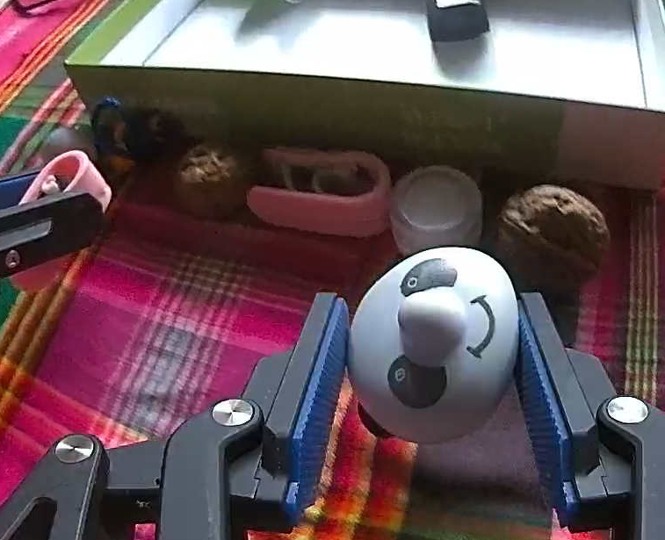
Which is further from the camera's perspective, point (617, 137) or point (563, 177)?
point (563, 177)

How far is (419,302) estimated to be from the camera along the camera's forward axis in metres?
0.109

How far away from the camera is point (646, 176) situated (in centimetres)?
15.0

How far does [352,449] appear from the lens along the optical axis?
0.137 meters

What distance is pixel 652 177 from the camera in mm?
150

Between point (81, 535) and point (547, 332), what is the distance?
0.089 meters

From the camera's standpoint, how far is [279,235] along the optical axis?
0.589ft

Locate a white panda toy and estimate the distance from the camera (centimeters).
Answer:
[436, 344], 10.6 centimeters

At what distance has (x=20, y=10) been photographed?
353mm

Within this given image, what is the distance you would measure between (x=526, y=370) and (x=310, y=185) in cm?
9.7

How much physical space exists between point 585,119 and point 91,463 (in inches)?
5.87

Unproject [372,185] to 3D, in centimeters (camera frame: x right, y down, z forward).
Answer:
(1.2, -2.6, 16.8)

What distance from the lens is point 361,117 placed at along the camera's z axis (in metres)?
0.169

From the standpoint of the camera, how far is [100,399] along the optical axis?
15.9cm

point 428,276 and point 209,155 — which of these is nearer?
point 428,276

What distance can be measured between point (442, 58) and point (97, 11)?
24.8 cm

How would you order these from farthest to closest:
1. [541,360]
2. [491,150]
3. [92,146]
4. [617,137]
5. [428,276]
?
[92,146] > [491,150] > [617,137] > [428,276] > [541,360]

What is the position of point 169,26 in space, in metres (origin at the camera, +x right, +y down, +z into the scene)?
(-0.092, -0.126, 0.263)
